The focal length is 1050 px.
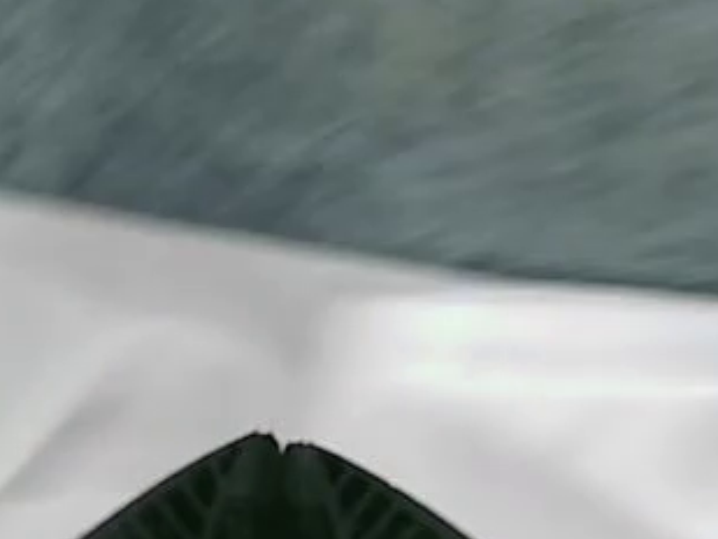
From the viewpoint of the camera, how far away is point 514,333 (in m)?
0.179

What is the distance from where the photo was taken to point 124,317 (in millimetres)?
195

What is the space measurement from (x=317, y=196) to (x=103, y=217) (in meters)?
0.041

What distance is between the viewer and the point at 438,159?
193 millimetres

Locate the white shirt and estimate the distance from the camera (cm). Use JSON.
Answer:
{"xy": [700, 456], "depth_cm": 17.1}

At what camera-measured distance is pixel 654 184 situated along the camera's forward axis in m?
0.185

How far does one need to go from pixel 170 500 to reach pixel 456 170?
9.7 cm

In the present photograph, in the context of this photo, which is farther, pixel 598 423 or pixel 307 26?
pixel 307 26

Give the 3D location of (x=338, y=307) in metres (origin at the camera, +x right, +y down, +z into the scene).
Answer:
(-0.004, 0.007, 0.187)

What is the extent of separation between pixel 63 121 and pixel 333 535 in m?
0.126

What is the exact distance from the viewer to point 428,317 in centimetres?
18.2

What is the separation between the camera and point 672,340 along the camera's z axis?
174 millimetres

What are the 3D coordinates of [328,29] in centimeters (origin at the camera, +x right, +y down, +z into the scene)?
(-0.6, -4.6, 20.3)

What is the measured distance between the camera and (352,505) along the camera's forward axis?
0.114 meters

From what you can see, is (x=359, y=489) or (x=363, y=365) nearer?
(x=359, y=489)

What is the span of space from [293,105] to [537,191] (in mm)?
49

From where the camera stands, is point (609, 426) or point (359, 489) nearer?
point (359, 489)

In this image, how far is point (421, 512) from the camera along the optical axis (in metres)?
0.111
